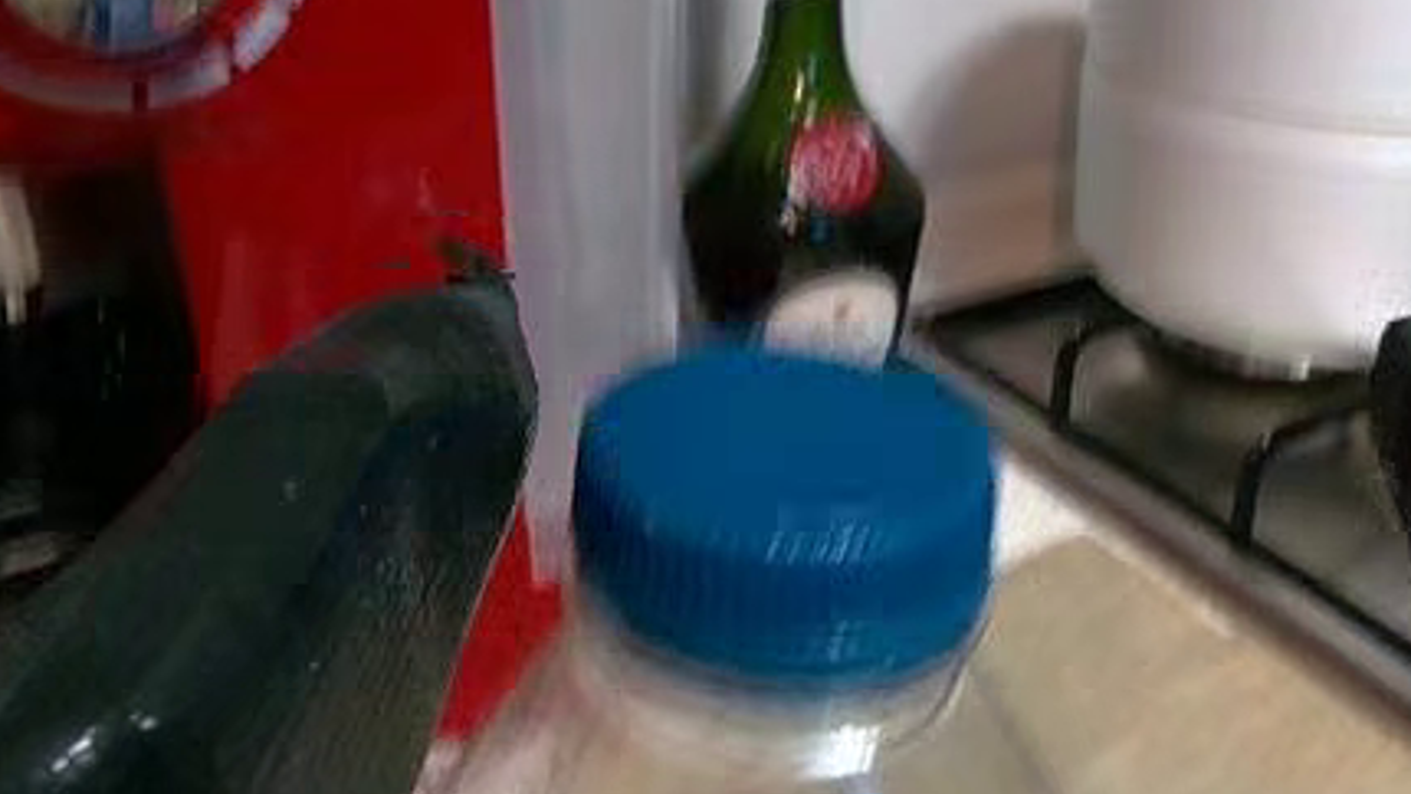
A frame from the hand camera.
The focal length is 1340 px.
Q: For a two-finger grasp, how wide is the blue cap located at column 782, row 513, in millimeters? No need to be exact.
A: 28 millimeters
Q: How far is the dark green bottle located at column 805, row 208 from where the picture was taken, in millimeters? No need to be exact.
A: 473 millimeters
Q: Depth reading at the blue cap located at column 782, row 513, in millimeters? No need to be exact.
A: 85 millimeters
